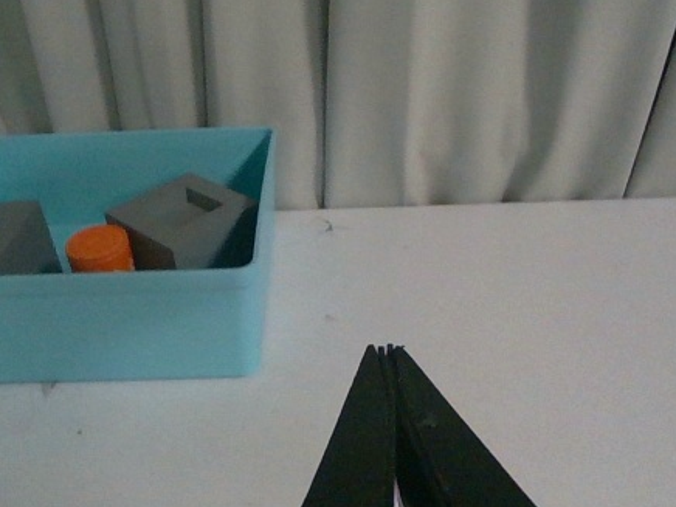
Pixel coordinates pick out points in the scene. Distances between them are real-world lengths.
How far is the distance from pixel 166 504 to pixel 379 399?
33.1 cm

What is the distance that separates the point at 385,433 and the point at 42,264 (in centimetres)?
48.9

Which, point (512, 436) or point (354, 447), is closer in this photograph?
point (354, 447)

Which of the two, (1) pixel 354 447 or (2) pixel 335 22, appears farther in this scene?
(2) pixel 335 22

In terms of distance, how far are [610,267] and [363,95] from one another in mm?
273

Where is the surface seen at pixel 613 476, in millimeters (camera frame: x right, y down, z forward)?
(168, 136, 390)

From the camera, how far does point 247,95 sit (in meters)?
0.57

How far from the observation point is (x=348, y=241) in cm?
60.1

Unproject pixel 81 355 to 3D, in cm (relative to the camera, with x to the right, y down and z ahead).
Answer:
(-18.1, 7.2, 43.0)

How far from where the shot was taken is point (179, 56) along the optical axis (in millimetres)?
543

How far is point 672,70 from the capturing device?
22.70 inches

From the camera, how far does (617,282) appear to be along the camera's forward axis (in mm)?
549

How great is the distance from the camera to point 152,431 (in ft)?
1.36

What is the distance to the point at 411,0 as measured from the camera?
20.11 inches

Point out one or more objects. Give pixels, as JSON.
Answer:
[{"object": "box", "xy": [47, 315]}]

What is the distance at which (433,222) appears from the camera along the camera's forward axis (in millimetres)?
630

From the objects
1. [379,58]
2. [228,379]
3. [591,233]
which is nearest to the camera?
[228,379]

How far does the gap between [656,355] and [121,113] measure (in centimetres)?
50.3
